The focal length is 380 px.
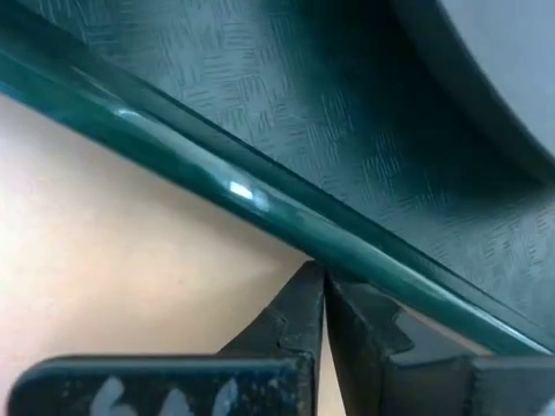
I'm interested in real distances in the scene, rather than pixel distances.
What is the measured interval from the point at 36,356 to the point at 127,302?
0.02m

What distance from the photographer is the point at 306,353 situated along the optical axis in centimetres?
5.7

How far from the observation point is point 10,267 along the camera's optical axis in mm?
90

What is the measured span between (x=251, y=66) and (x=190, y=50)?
0.02m

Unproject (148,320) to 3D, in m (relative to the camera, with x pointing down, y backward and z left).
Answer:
(0.030, -0.101, 0.035)

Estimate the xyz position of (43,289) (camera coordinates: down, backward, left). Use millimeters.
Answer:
(20, -92, 57)

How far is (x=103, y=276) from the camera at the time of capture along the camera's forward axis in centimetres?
9.7

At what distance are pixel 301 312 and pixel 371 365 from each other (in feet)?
0.05

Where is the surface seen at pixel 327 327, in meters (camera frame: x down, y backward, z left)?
(0.031, -0.096, -0.013)

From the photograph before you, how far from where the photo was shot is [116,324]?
98mm

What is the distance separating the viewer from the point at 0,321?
0.293 ft

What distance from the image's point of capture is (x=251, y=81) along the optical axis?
0.343 ft

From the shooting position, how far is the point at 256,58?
10.5 cm

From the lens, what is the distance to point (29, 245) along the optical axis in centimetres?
9.1

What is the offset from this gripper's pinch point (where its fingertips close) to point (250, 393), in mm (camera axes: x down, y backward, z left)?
(-3, 74, 16)

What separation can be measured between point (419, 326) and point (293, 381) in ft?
0.13

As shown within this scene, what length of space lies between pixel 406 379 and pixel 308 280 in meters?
0.04

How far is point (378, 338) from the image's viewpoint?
0.06 metres
